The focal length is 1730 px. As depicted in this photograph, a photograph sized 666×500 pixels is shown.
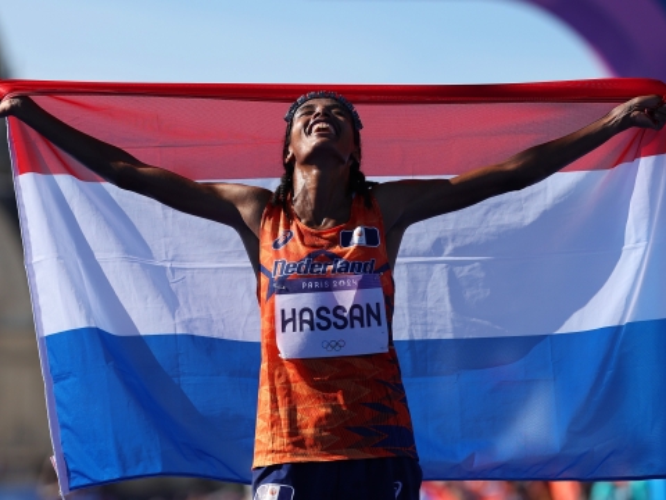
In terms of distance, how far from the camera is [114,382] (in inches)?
223

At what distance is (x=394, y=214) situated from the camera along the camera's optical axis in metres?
4.63

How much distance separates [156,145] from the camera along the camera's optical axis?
5922 mm

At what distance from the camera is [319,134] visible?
447 cm

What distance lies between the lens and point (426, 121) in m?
5.97

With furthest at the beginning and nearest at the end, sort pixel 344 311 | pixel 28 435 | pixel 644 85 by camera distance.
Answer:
pixel 28 435 > pixel 644 85 > pixel 344 311

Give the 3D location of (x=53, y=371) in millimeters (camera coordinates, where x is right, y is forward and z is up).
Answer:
(-913, 5644, -396)

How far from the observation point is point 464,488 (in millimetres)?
13031

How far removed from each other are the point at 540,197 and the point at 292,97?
979 mm

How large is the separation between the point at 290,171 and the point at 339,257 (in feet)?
1.17

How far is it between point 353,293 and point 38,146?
5.72ft

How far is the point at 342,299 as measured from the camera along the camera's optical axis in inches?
174

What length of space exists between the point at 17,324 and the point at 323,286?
74.7 meters

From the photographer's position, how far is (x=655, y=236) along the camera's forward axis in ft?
19.1

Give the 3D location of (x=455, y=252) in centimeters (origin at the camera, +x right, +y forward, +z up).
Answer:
(42, 595, -1)

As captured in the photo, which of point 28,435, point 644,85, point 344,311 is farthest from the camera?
point 28,435

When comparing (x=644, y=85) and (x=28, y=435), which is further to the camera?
(x=28, y=435)

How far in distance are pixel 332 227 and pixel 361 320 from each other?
0.87 ft

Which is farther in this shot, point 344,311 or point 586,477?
point 586,477

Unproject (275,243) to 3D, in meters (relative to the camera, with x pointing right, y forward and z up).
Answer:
(-0.15, 4.52, 0.02)

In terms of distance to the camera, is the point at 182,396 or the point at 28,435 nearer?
the point at 182,396

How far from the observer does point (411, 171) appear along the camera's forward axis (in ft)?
19.9

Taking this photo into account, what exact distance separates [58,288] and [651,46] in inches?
237
